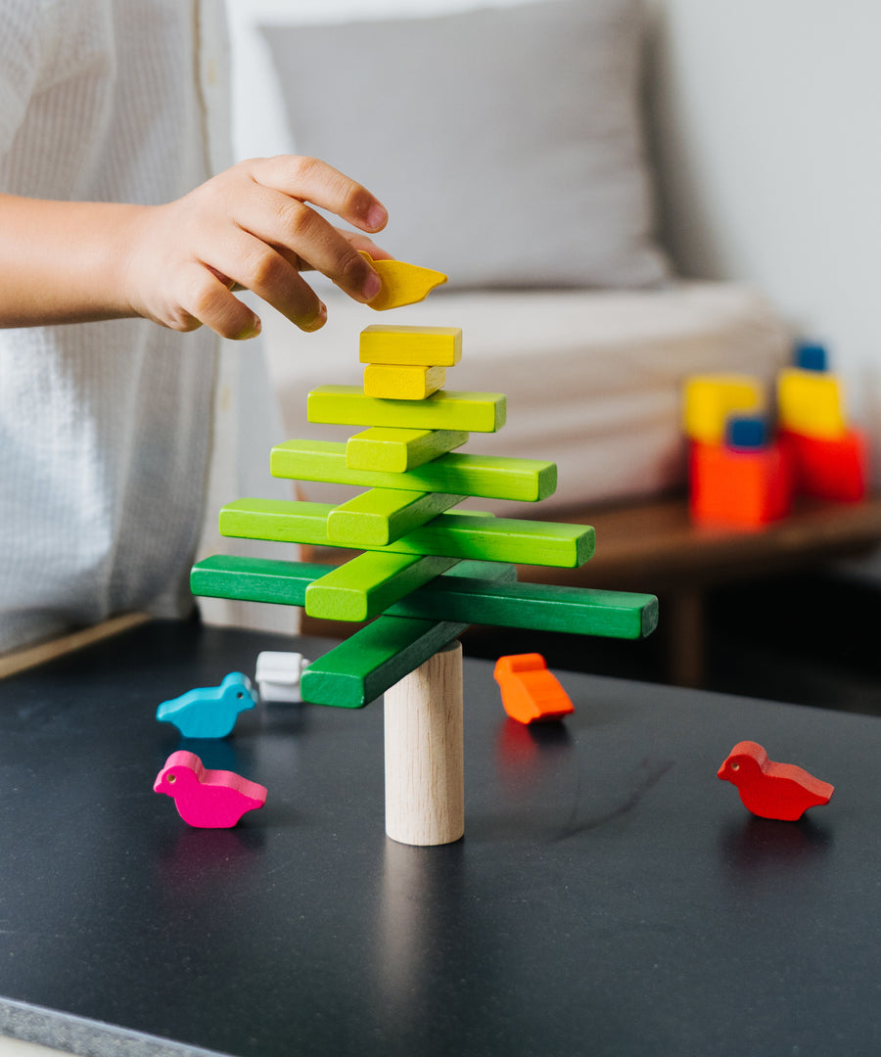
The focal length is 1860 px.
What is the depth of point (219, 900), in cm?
73.2
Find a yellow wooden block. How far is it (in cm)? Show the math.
Position in the image: (411, 344)
Edges: (359, 344), (461, 345)
Size in pixels = sqrt((461 - 359)**2 + (345 - 344)**2) = 102 px
True size ~ 4.0 cm
Depth = focal length * true size / size in pixels = 1860 * 4.0 / 102 = 72.9 cm
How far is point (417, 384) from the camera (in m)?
0.734
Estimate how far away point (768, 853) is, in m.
0.765
